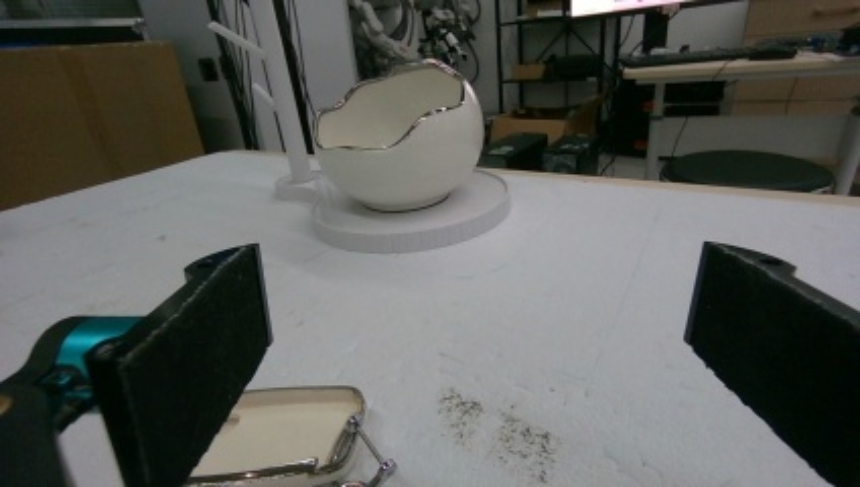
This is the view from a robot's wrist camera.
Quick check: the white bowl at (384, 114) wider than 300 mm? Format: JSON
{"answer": false}
